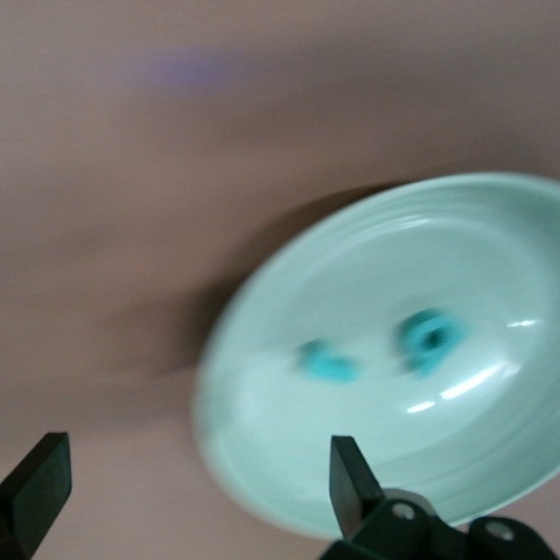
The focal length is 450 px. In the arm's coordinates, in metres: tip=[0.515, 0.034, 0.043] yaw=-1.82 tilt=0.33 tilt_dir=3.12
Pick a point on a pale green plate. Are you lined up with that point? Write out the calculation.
Pale green plate: pixel (494, 250)
Going straight down, the gripper lands at: (202, 397)
Gap right in the picture ≈ 0.128 m
Gap up in the picture ≈ 0.053 m
Picture right, in the arm's axes = (cos(yaw), sin(yaw)) = (cos(-1.82), sin(-1.82)) = (-0.247, -0.969)
Picture up, in the arm's axes = (-sin(yaw), cos(yaw)) = (0.969, -0.247)
Move = gap right * picture right + gap up * picture up = 0.128 * (-0.247, -0.969) + 0.053 * (0.969, -0.247) = (0.020, -0.137) m
Target = tip + move = (0.515, 0.034) + (0.020, -0.137) = (0.535, -0.103) m
Distance to move = sqrt(0.020^2 + (-0.137)^2) = 0.138 m
Lined up (within 0.02 m)? 0.138 >= 0.02, so no
